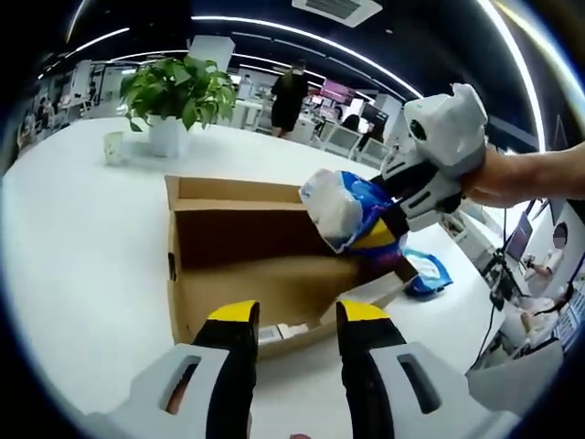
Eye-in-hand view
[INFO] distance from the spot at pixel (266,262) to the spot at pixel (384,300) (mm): 179
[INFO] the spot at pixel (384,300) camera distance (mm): 225
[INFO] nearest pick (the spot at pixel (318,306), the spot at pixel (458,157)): spot at pixel (458,157)
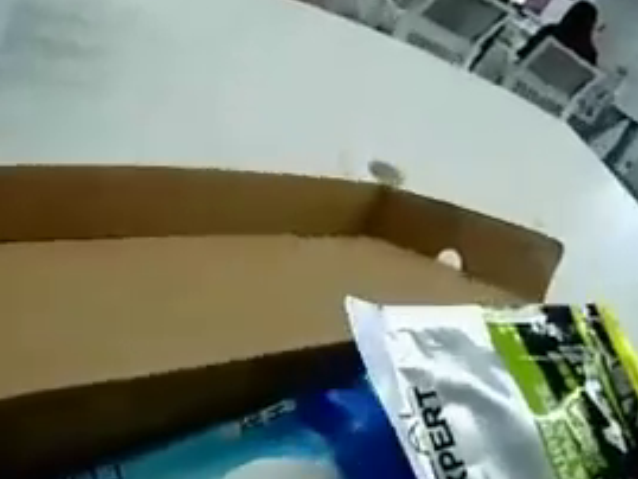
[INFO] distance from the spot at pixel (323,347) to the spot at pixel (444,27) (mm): 2616
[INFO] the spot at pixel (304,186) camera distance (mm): 331
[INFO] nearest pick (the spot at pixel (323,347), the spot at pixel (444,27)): spot at pixel (323,347)
